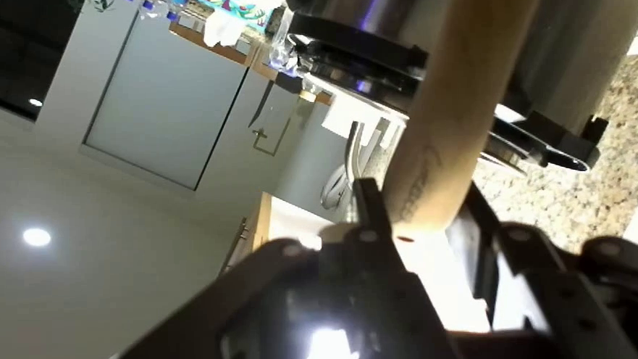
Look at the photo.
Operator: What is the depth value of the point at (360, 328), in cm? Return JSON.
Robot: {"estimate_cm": 10.2}
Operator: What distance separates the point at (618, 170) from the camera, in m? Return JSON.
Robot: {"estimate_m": 0.608}
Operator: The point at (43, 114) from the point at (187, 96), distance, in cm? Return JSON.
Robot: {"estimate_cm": 135.8}
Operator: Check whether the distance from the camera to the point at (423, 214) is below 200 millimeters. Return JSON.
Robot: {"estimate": true}
